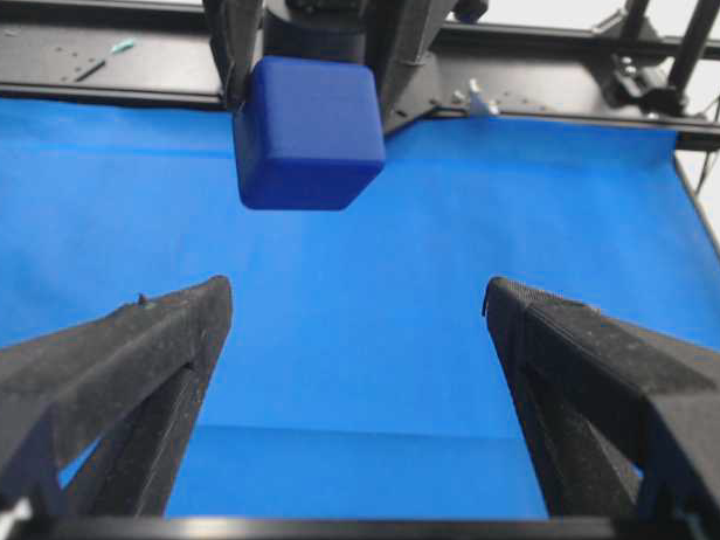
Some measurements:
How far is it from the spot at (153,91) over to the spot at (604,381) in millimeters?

624

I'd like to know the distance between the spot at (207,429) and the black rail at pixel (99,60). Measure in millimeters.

435

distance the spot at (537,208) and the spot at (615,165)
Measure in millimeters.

103

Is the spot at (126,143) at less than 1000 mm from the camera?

Yes

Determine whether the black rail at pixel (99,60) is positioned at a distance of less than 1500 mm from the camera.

Yes

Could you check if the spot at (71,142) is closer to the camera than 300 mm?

No

